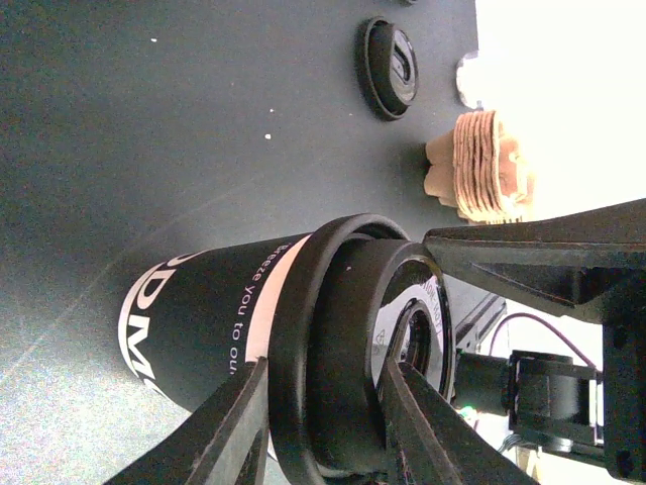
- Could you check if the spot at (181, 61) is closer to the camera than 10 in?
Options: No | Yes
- Yes
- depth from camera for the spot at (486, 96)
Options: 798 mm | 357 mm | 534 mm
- 534 mm
